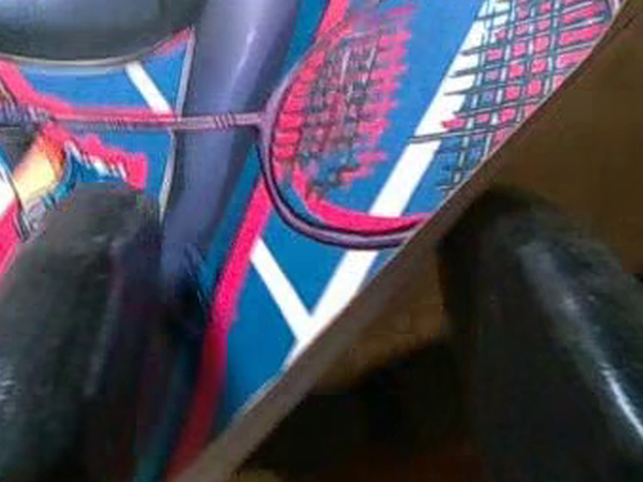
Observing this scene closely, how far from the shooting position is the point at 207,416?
96mm

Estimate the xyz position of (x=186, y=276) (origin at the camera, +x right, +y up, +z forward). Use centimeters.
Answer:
(-1.9, -0.5, 10.5)

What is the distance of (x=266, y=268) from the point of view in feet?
0.329

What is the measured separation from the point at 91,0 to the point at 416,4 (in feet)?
0.238

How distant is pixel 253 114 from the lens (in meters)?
0.114

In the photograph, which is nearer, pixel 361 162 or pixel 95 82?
pixel 361 162

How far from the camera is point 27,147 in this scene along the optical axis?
13.6 centimetres

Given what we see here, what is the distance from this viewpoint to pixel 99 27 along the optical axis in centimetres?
14.0

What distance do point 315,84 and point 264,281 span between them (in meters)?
0.031

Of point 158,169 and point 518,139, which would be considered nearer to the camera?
point 518,139

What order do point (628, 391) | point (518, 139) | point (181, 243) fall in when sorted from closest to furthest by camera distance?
point (628, 391) < point (518, 139) < point (181, 243)

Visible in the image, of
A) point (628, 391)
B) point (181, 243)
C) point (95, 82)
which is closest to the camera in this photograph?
point (628, 391)

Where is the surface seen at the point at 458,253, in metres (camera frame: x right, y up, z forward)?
(0.015, -0.001, 0.086)

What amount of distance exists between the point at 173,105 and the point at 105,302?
6.4 cm

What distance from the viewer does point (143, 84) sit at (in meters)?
0.130

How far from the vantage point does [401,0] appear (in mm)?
106

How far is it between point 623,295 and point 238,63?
0.239ft

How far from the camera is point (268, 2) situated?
12.1cm

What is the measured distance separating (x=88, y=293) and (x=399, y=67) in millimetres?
54

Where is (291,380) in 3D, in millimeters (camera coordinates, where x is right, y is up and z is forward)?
(-4, -17, 95)

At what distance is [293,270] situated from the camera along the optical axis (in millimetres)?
98

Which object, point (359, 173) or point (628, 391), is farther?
point (359, 173)
